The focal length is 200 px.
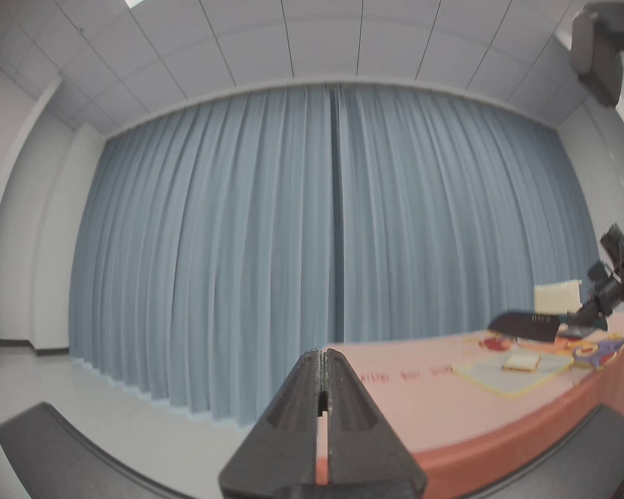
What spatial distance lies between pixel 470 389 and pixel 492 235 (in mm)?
1478

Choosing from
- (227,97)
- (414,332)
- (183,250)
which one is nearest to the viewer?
(414,332)

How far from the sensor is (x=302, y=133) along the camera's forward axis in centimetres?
149.0

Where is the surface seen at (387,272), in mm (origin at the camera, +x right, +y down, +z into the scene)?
(483, 146, 1240)

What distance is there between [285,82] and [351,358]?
2.281m

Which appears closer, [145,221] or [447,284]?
[447,284]

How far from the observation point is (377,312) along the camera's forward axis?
1.160 m

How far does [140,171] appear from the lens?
5.231ft

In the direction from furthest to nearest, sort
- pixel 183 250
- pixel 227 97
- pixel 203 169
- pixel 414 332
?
pixel 227 97 > pixel 203 169 > pixel 183 250 > pixel 414 332

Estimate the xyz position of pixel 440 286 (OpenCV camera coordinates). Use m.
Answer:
(0.826, 0.239, 1.160)

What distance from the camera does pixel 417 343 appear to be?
2.106 ft

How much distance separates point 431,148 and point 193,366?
245.1 cm

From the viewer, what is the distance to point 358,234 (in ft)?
4.251

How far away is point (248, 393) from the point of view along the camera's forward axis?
1127 millimetres

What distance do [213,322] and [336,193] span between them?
1.206m

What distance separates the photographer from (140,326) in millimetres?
1253

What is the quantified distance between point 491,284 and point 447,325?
47.7cm

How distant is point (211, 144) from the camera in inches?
61.58

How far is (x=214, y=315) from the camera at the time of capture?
1.250 metres

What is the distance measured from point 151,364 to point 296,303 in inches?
50.41

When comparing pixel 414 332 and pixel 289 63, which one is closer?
pixel 414 332

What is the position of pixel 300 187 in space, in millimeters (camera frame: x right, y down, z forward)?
(-82, -425, 1362)

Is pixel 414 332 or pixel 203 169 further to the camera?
pixel 203 169
